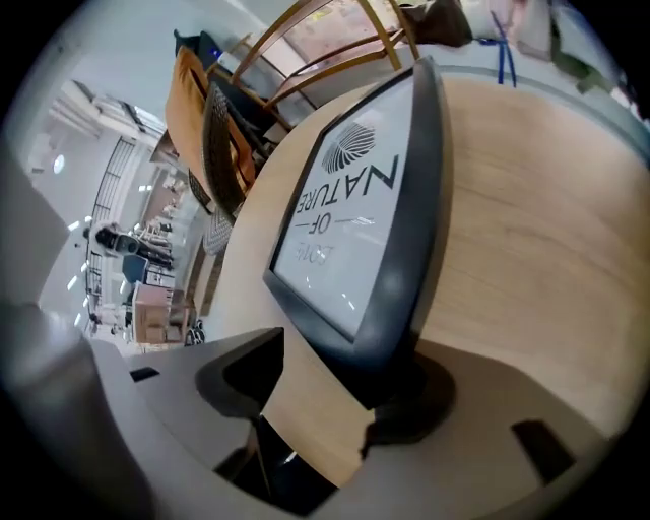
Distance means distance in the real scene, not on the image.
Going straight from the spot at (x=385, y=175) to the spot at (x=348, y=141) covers 60 mm.
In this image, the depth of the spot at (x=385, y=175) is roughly 85 mm.
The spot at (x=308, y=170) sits 155 mm from the camera.
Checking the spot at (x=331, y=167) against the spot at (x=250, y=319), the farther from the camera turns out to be the spot at (x=250, y=319).
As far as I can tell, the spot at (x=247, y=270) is 206 mm from the camera.
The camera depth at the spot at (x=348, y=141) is 115 mm.
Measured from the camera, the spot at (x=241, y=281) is 210 mm away.
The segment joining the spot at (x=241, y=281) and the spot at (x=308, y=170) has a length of 177 mm.
